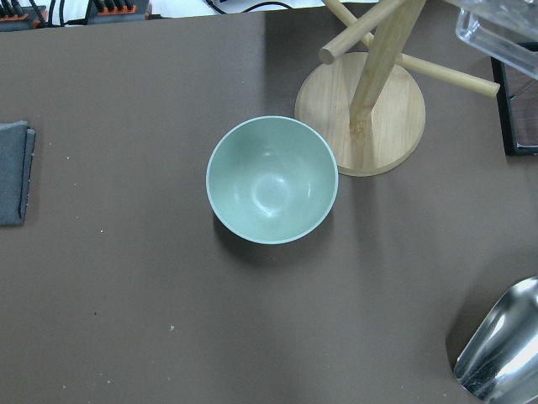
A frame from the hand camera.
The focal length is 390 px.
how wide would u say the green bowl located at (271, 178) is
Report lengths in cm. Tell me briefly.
13.3 centimeters

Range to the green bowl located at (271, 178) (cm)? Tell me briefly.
About 44.1 centimeters from the camera.

